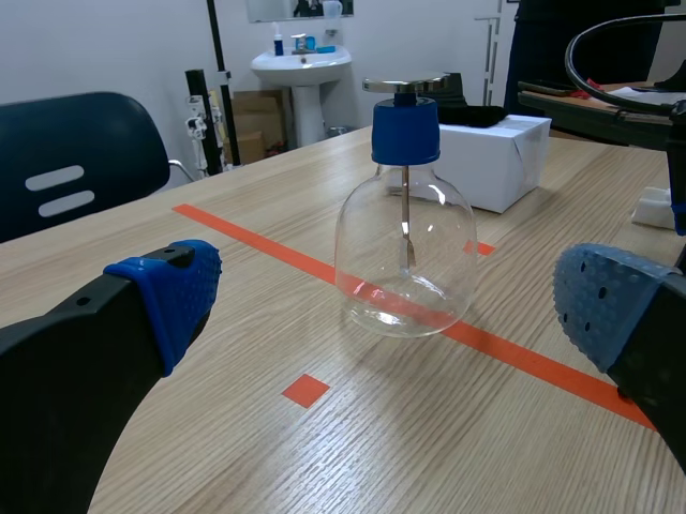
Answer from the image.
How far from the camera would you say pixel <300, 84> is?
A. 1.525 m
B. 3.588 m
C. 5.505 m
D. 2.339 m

D

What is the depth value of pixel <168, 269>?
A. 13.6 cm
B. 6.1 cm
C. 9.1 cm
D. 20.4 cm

C

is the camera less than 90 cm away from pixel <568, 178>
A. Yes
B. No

A

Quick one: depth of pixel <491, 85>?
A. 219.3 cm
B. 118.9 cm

A

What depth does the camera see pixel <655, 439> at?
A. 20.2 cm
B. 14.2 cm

A

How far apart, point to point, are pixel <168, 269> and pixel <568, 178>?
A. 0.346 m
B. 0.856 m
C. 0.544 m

C

